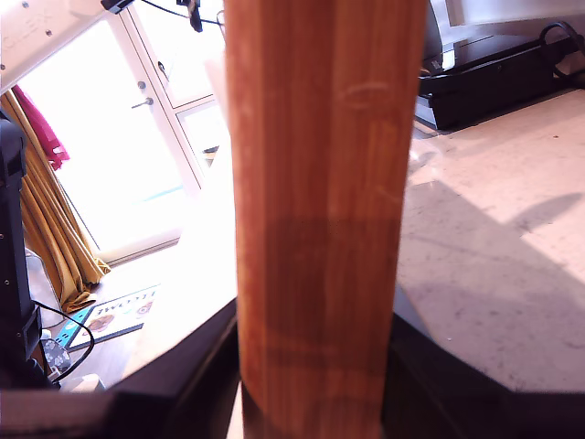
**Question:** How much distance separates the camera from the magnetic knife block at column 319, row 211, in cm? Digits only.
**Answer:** 9.0

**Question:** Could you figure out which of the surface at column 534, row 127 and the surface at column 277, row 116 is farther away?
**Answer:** surface at column 534, row 127

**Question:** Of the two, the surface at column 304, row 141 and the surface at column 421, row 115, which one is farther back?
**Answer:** surface at column 421, row 115

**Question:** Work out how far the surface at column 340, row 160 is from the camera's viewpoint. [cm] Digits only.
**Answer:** 8.6

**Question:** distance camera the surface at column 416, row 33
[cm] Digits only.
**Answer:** 7.7

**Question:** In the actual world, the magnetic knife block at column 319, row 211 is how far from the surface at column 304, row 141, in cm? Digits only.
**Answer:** 1.6

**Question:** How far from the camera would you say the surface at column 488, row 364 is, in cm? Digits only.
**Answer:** 24.2

